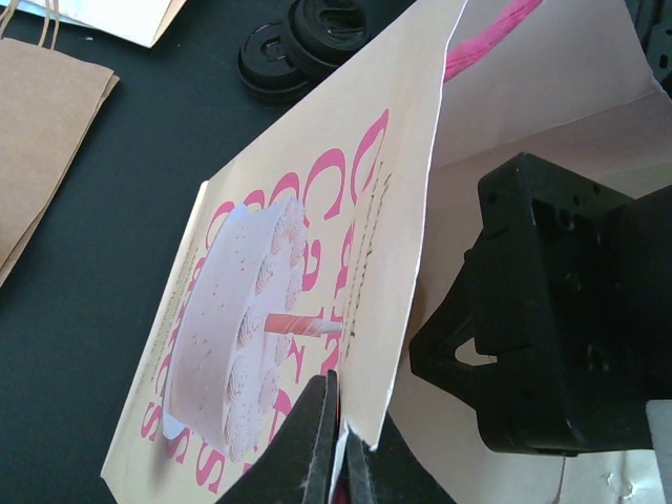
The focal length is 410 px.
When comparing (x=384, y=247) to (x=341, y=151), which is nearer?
(x=384, y=247)

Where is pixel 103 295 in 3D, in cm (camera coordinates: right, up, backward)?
(-21.2, -3.7, -37.0)

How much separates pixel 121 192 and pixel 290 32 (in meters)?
0.222

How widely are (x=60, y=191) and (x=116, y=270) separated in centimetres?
11.1

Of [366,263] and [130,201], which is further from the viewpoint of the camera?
[130,201]

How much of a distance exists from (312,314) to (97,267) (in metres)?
0.332

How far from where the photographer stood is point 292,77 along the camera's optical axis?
390 millimetres

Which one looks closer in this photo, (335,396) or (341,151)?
(335,396)

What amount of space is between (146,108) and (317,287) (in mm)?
391

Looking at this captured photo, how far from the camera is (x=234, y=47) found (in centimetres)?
43.9

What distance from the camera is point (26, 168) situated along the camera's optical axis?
406mm

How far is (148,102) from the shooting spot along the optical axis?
1.407 ft

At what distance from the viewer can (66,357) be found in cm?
35.6

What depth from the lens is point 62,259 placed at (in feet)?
1.263

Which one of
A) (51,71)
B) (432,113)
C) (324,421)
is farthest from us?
(51,71)

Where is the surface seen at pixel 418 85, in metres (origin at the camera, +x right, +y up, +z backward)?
(0.020, 0.043, -0.104)

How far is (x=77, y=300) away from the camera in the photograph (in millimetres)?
371

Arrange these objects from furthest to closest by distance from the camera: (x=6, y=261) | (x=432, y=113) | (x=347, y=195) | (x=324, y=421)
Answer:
(x=6, y=261) > (x=347, y=195) > (x=432, y=113) > (x=324, y=421)

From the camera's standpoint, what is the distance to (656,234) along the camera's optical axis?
87mm

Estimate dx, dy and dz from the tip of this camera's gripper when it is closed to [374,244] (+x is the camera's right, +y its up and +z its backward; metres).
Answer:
(0.008, 0.035, -0.003)

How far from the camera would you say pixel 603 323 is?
8.6cm

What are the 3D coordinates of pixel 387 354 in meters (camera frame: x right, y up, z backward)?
(0.009, -0.019, -0.077)

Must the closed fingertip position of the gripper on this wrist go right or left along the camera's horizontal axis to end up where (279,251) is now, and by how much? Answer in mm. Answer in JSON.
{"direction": "left", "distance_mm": 23}

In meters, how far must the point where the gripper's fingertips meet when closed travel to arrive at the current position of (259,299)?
0.074

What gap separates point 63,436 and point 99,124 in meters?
0.301

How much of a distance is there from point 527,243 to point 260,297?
104 mm

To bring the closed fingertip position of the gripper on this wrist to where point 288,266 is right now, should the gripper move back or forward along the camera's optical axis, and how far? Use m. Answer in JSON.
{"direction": "forward", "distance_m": 0.053}
